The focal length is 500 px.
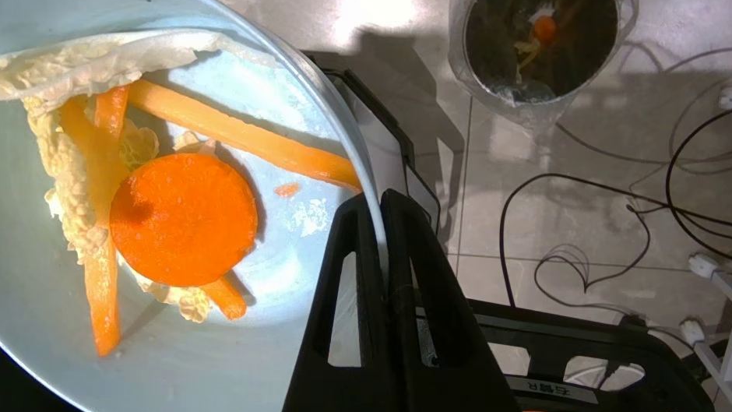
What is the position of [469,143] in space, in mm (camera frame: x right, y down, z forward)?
(217, -129, 1089)

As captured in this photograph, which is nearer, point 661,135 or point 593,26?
point 593,26

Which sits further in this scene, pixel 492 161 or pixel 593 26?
pixel 492 161

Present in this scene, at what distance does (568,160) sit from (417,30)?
1.336 feet

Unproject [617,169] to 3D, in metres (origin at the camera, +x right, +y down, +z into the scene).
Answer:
(0.514, -0.073, 1.064)

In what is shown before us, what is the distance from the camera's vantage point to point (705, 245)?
1.093m

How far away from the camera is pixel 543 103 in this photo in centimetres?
73.3

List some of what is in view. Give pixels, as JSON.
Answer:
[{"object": "scraps", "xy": [173, 210]}]

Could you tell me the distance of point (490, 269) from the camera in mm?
1181

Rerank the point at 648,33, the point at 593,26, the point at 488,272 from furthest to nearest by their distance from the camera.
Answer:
the point at 488,272
the point at 648,33
the point at 593,26

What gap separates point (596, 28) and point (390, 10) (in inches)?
16.55

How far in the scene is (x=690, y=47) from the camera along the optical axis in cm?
97.0

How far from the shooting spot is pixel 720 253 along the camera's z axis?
3.593 ft

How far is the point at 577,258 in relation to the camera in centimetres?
114.2

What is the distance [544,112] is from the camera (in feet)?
2.555

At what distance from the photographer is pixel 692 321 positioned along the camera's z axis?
114.8cm

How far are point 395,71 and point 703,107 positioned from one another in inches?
23.23

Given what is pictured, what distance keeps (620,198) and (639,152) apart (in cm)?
10.2
